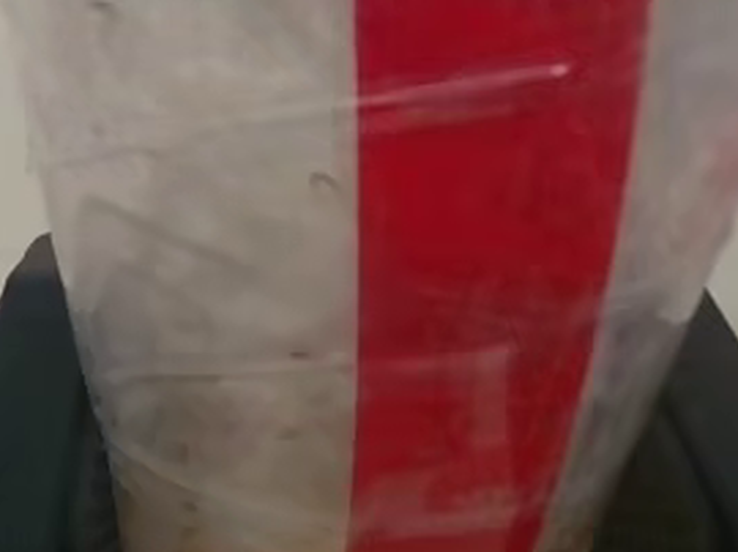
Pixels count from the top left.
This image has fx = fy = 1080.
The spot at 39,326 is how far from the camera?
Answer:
Approximately 67 mm.
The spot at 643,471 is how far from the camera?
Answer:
Approximately 67 mm.
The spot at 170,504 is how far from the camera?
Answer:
Approximately 67 mm.
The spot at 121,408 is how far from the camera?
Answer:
Approximately 65 mm.
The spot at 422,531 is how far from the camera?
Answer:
Approximately 66 mm.
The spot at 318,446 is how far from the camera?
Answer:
Approximately 62 mm.
